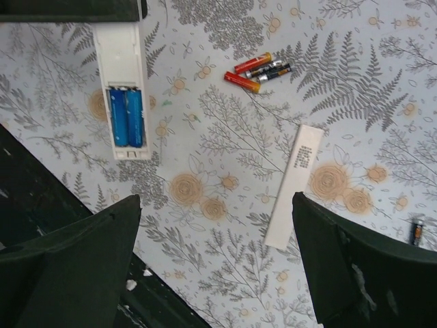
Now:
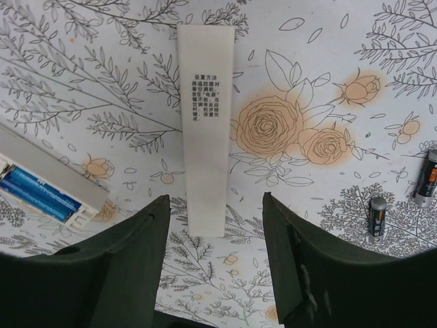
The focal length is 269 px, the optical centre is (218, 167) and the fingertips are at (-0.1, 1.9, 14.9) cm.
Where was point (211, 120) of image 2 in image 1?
[302, 169]
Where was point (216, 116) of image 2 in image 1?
[305, 168]
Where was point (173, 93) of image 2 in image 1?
[287, 152]
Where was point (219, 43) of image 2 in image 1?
[316, 136]
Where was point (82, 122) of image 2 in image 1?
[235, 155]
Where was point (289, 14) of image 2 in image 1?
[347, 132]
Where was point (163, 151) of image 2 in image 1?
[270, 181]
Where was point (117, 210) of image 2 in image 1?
[225, 214]
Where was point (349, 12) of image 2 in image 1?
[372, 138]
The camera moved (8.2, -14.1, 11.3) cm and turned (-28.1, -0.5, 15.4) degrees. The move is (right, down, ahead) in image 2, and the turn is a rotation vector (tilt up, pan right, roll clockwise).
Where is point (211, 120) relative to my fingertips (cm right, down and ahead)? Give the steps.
In image 1: (302, 169)
Lens distortion: small
Without the rotation = (302, 169) rotated by (28.1, 0.5, -15.4) degrees = (295, -1)
Parallax in y = -1 − 120 = -121 px
Pixels from centre = -1 − 167 = -168 px
Depth = (focal length × move down − pixels from centre × move ahead) / parallax = (269 × (-14.1) − (-168) × 11.3) / (-121) = (-3792.9 − (-1898.4)) / (-121) = -1894.5 / (-121) = 15.7 cm
Right of the camera = (x − centre x) × depth / focal length = (211 − 218) × 15.7 / 269 = -0.4 cm
Down from the camera = (y − centre y) × depth / focal length = (120 − 167) × 15.7 / 269 = -2.7 cm
Offset = (right, down, depth) − fingertips = (-0.4, -2.7, 15.7) − (-0.1, 1.9, 14.9) = (-0.3, -4.6, 0.8) cm
Is that point where the fingertips would close? no
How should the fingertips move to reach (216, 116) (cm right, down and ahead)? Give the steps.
In image 1: (305, 168)
Lens distortion: small
Without the rotation = (305, 168) rotated by (28.1, 0.5, -15.4) degrees = (298, -3)
Parallax in y = -3 − 116 = -119 px
Pixels from centre = -3 − 167 = -170 px
Depth = (focal length × move down − pixels from centre × move ahead) / parallax = (269 × (-14.1) − (-170) × 11.3) / (-119) = (-3792.9 − (-1921)) / (-119) = -1871.9 / (-119) = 15.7 cm
Right of the camera = (x − centre x) × depth / focal length = (216 − 218) × 15.7 / 269 = -0.1 cm
Down from the camera = (y − centre y) × depth / focal length = (116 − 167) × 15.7 / 269 = -3.0 cm
Offset = (right, down, depth) − fingertips = (-0.1, -3.0, 15.7) − (-0.1, 1.9, 14.9) = (0.0, -4.9, 0.8) cm
Is that point where the fingertips would close? no
